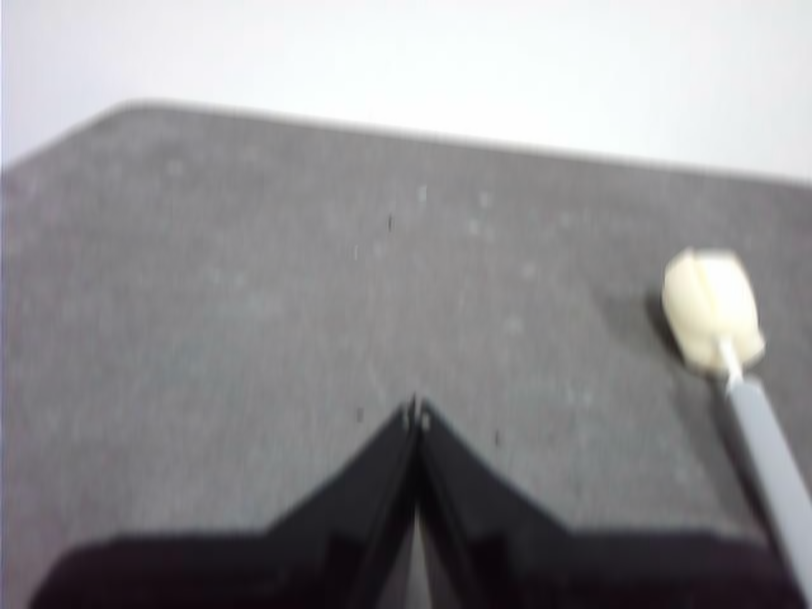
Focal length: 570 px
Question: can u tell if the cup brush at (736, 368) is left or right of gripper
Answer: I'm going with right.

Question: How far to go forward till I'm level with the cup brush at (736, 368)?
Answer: The cup brush at (736, 368): 0.192 m.

